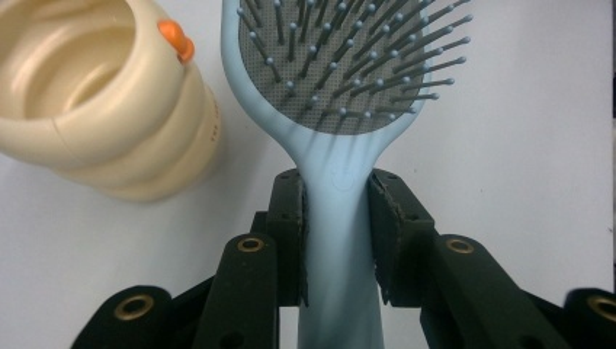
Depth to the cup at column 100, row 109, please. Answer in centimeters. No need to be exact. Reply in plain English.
It's about 14 centimetres away.
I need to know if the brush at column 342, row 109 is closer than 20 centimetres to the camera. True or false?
True
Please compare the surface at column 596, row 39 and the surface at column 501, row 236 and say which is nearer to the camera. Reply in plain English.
The surface at column 501, row 236 is in front.
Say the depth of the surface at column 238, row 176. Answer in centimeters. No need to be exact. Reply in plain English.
23 centimetres, roughly.
